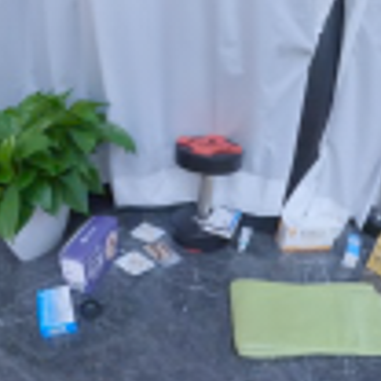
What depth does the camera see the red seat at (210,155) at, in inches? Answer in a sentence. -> The red seat at (210,155) appears at a camera distance of 27.7 inches.
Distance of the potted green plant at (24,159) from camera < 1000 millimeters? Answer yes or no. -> Yes.
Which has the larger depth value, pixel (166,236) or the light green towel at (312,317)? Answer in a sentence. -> Given pixel (166,236) and the light green towel at (312,317), the farther one from the lens is pixel (166,236).
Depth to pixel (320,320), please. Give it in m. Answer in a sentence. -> In this image, the depth of pixel (320,320) is roughly 0.598 meters.
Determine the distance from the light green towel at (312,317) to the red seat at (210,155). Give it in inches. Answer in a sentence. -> Going straight from the light green towel at (312,317) to the red seat at (210,155) covers 16.2 inches.
